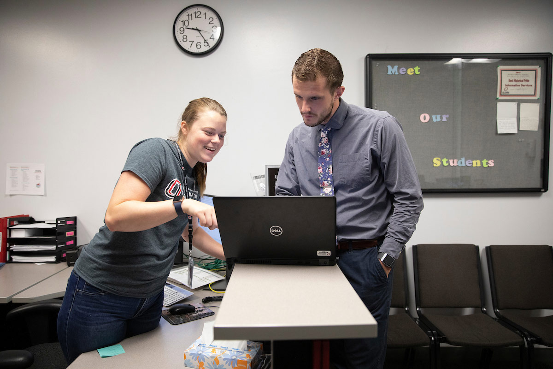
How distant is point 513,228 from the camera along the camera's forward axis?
259cm

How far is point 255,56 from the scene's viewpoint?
8.45 feet

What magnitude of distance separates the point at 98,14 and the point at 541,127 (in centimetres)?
338

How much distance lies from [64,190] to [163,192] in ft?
6.01

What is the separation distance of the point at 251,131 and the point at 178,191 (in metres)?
1.43

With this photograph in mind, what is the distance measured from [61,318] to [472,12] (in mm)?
3094

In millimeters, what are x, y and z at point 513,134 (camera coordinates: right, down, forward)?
(1741, -365, 2525)

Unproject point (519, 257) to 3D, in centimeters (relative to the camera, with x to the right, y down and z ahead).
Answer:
(175, 53, 247)

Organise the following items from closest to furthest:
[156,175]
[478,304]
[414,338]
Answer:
[156,175], [414,338], [478,304]

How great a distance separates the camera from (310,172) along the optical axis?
1428 mm

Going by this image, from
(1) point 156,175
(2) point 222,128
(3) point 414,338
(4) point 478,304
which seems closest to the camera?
(1) point 156,175

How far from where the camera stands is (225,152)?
8.58 feet

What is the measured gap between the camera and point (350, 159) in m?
1.35

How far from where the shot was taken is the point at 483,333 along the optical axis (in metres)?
2.10

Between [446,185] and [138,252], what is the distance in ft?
7.29

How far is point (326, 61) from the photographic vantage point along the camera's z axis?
49.6 inches

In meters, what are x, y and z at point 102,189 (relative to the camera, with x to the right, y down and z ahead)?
(-1.32, 0.04, 2.61)

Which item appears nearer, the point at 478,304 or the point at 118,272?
the point at 118,272

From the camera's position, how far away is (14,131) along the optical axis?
2.58m

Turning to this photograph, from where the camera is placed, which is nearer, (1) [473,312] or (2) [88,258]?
(2) [88,258]

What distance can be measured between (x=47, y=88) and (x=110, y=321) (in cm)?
215

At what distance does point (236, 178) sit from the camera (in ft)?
8.63

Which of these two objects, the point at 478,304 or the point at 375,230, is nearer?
the point at 375,230
